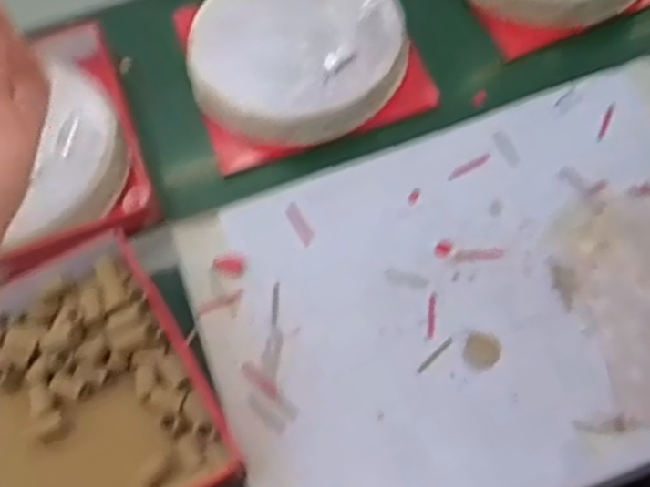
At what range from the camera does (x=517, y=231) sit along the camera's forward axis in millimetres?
588

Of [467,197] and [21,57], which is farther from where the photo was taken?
[467,197]

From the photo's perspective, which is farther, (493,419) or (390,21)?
(390,21)

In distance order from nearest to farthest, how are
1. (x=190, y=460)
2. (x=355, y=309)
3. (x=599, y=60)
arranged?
(x=190, y=460) → (x=355, y=309) → (x=599, y=60)

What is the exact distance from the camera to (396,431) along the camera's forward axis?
53.7 centimetres

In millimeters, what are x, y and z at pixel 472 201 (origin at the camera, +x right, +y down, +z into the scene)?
(133, -37, 617)

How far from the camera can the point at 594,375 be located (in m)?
0.526

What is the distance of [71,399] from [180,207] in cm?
21.7

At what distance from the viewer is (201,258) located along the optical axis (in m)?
0.621

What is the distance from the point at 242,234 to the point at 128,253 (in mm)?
98

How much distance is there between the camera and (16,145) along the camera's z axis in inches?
14.83

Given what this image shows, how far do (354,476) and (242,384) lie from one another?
117mm

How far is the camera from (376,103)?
0.663m

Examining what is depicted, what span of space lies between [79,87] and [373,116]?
263mm

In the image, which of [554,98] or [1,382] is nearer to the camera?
[1,382]

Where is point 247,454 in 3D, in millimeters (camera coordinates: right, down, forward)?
(-60, 165, 535)

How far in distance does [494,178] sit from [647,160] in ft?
0.487

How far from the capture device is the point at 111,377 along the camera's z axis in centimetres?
56.9

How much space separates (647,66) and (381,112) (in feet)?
0.847

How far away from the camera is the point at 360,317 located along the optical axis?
582 mm

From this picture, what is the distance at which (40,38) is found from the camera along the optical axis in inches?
30.18

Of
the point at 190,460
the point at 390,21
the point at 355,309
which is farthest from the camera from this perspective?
the point at 390,21

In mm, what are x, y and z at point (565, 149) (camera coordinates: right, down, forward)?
(226, -87, 638)
